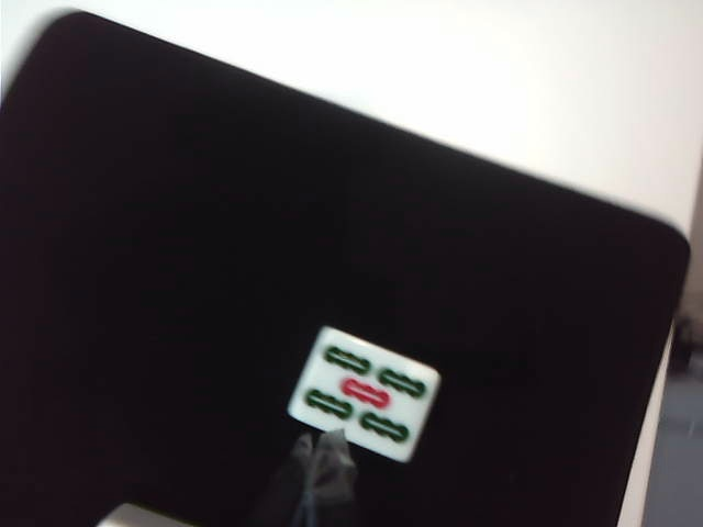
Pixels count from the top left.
From the camera, how far is the surface at (96, 217)? Answer in mm. -> ~196 mm
How far is the surface at (410, 184) from where the picture was taken? Answer in mm. -> ~205 mm
What's the depth of the surface at (394, 20) in this frame? Answer in mm. -> ~218 mm
From the camera, how far is the surface at (590, 131)? Answer in mm. -> ~215 mm
What's the front-to-back distance from the surface at (375, 354) to the surface at (554, 58), relative to the camera? Answer in mm. -> ~40 mm
Give an estimate of the distance between the surface at (554, 58) and the surface at (375, 354). Answer in mm. -> ~152 mm
Camera-to-surface at (667, 410) range? Answer in mm. -> ~201 mm
